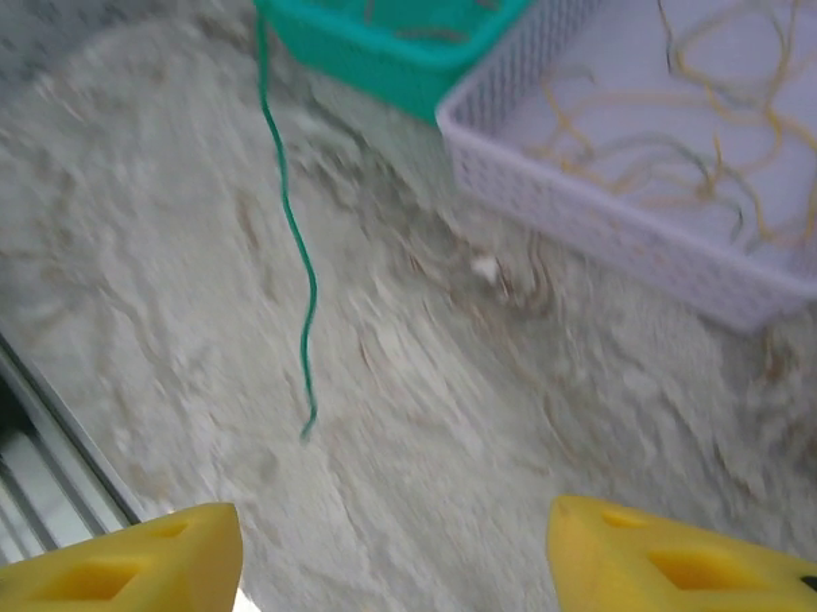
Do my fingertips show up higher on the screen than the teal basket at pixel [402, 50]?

no

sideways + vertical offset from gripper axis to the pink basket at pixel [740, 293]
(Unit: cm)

right by 20.7 centimetres, down by 4.2 centimetres

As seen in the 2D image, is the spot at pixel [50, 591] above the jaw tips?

no

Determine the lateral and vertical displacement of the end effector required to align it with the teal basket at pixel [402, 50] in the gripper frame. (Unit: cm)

right by 1.0 centimetres, up by 8.8 centimetres

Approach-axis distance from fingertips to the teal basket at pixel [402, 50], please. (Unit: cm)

33.1 centimetres

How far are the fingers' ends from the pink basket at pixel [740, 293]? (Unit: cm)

30.2 centimetres

